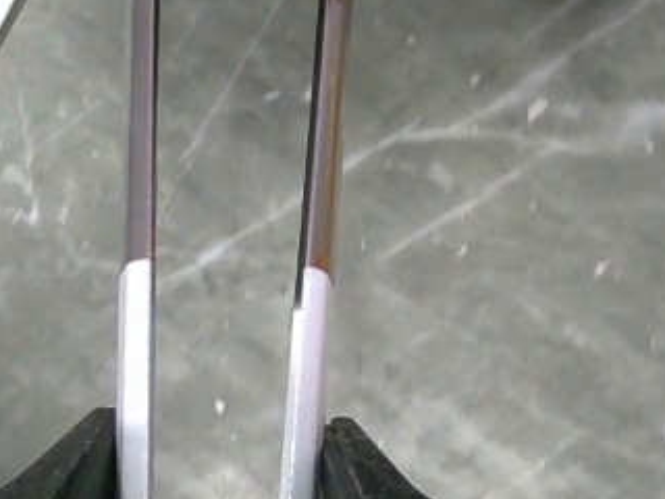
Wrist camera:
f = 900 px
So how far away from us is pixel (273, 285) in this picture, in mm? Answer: About 282 millimeters.
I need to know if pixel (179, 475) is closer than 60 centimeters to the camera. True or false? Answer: True.
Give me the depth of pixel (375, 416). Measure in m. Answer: About 0.270 meters.
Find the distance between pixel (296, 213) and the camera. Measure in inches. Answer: About 11.1 inches.
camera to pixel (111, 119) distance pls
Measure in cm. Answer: About 30.1 centimeters.
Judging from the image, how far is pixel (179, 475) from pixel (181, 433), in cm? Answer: About 1.4 centimeters.
